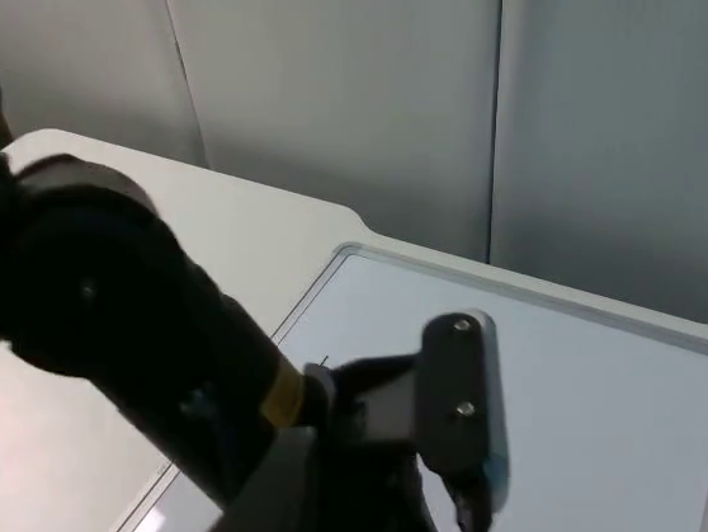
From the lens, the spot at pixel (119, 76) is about 1001 mm away.
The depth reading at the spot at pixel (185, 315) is 225 mm.
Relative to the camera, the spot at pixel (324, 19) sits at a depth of 772 mm.
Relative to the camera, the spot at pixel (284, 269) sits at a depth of 789 mm.
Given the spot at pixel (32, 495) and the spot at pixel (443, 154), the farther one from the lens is the spot at pixel (443, 154).
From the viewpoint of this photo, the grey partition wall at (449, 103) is 757 mm away.
